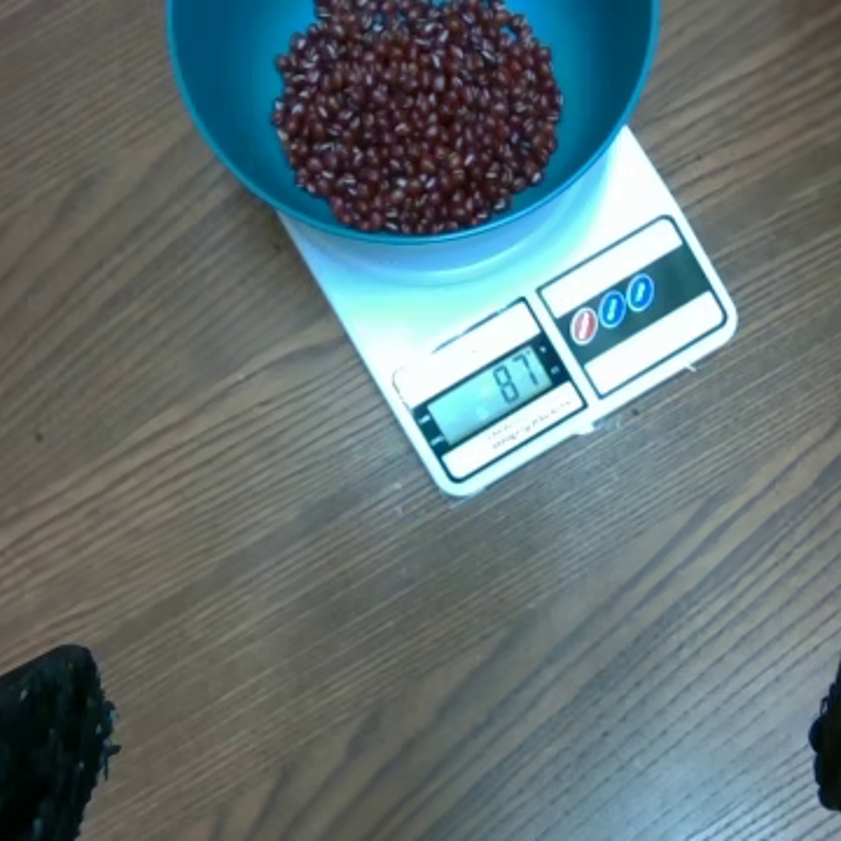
(1) What's the approach distance from the fingertips to the display at (515,381) (metres)? Return JSON.
Solution: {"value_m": 0.235}
(2) In this wrist-cam shot, is the display at (515,381) on the left or the right side of the fingers? Return JSON.
Solution: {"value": "right"}
(3) How far left or right should I steer the arm to line up with the white scale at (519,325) (metres)? Return JSON. Use signs: + is right.
Solution: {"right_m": 0.018}
(4) Forward distance along the approach axis, fingertips to the blue bowl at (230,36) (metres)? Return JSON.
Solution: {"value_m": 0.253}
(5) What lateral correction lines the TCP up with the blue bowl (metres)? Return JSON. Count right as positive.
Solution: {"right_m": -0.095}
